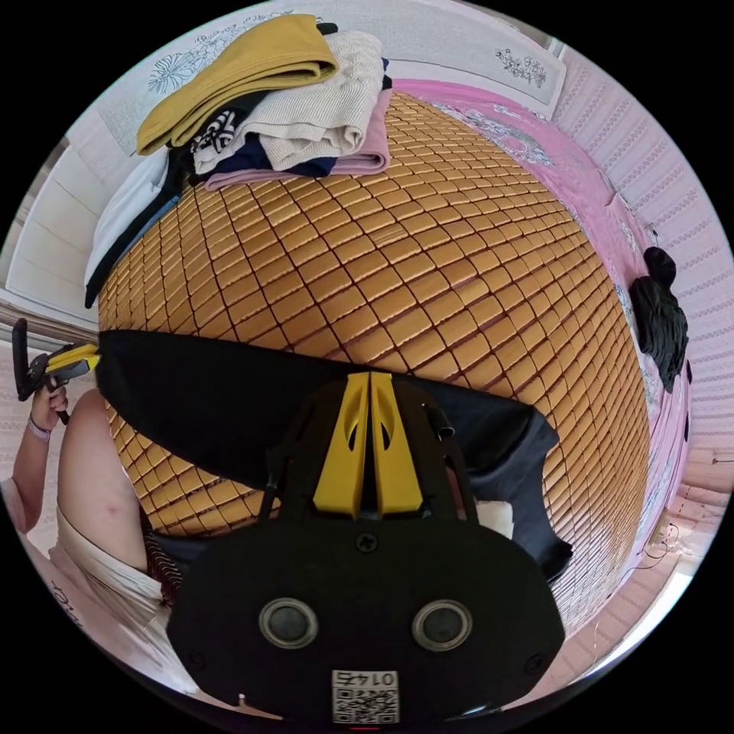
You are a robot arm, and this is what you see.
Distance, point (x=281, y=371) to point (x=497, y=491) in inches?
=> Approx. 8.9 in.
which is deeper point (x=400, y=196) or point (x=497, y=491)
=> Point (x=400, y=196).
Where along the depth axis is point (x=281, y=371), counting from the camera in inches?
=> Approx. 6.8 in.
What's nearer the camera in this picture, point (x=285, y=366) or point (x=313, y=469)?
=> Point (x=313, y=469).
Give me the range from the camera to point (x=463, y=401). Give it in inches.
=> Approx. 6.9 in.
Give the 3D distance separating point (x=400, y=196) and point (x=463, y=401). Give it in inches.
=> Approx. 9.5 in.
What's the z-distance of point (x=236, y=264) from the camera in inches?
=> Approx. 7.5 in.
